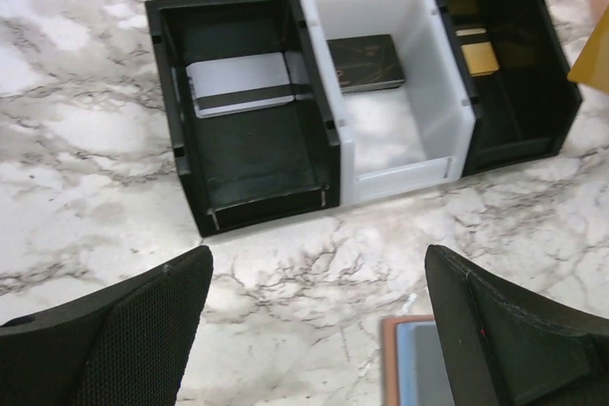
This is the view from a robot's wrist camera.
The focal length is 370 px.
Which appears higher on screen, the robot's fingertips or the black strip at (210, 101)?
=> the black strip at (210, 101)
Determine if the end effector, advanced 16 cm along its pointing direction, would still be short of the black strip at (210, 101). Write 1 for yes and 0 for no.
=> 1
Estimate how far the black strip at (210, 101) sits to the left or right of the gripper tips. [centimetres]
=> left by 11.0 cm
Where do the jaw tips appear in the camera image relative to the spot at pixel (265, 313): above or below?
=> above
